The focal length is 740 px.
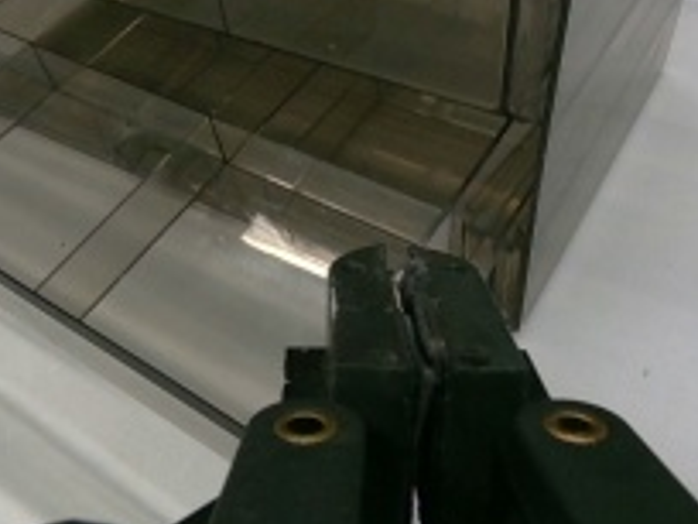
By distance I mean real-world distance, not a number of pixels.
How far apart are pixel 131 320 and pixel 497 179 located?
0.117m

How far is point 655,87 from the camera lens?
0.260 metres

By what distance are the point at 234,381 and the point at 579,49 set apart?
0.387 feet

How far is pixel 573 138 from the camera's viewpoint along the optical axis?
0.168 m

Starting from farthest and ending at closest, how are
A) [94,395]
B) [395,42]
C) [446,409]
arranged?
[94,395] → [395,42] → [446,409]

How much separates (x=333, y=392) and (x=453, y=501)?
16 millimetres

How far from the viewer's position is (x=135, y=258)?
0.750 feet

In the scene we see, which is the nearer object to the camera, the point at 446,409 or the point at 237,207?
the point at 446,409

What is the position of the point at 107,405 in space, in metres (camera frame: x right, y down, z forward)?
(-0.065, 0.038, 0.197)

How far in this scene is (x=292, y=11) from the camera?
0.159 meters

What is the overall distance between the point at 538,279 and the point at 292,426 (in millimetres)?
140

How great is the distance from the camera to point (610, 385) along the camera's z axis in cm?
18.8

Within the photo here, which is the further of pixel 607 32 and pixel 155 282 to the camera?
pixel 155 282

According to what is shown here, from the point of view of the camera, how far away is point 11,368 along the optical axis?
207mm

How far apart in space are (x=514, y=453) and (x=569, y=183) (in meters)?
0.130

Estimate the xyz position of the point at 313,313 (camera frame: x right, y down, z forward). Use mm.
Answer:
(-10, 14, 210)

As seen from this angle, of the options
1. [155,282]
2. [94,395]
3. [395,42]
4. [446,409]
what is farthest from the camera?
[155,282]

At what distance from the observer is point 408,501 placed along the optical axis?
0.247ft

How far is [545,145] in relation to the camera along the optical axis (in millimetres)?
148

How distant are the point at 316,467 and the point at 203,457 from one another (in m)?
0.132

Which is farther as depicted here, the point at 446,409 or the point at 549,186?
the point at 549,186

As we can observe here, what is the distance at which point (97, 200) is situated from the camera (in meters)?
0.248

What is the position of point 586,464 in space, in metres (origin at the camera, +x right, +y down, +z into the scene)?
(0.020, 0.017, 0.062)
